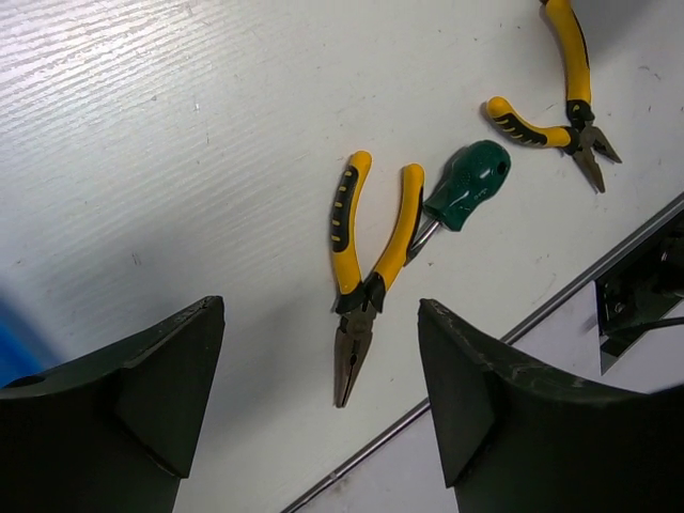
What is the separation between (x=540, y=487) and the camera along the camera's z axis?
0.07 meters

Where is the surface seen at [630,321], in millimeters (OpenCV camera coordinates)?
(302, 62, 423)

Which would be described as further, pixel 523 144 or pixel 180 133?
pixel 523 144

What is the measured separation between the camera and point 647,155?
1.240 ft

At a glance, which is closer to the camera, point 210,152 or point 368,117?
point 210,152

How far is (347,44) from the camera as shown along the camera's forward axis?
231mm

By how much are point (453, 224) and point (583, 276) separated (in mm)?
193

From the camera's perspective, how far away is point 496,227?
315 mm

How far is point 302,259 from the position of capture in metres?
0.25

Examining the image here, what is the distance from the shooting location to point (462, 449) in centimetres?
9.7

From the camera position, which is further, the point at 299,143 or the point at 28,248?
the point at 299,143

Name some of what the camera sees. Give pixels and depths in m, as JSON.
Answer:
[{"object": "green screwdriver", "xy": [467, 187], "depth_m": 0.259}]

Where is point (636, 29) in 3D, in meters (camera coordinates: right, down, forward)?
(0.241, -0.184, 0.331)

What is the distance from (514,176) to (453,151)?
0.06 m

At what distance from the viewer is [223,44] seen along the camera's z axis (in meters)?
0.20

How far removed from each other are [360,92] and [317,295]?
0.12m

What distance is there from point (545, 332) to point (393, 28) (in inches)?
11.06

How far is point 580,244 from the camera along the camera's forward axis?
365 mm
